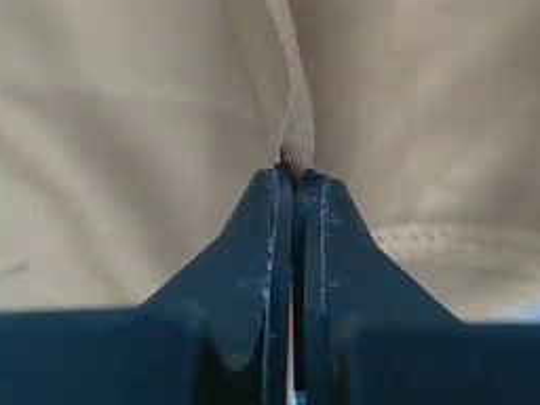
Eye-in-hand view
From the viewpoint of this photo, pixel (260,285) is 3.7 in away.
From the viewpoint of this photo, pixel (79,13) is 6.6 in away.
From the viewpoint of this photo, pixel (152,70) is 6.7 in away.
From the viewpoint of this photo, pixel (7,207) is 7.3 in away.
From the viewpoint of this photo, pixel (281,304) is 3.6 in away.
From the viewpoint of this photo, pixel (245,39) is 6.4 in away.
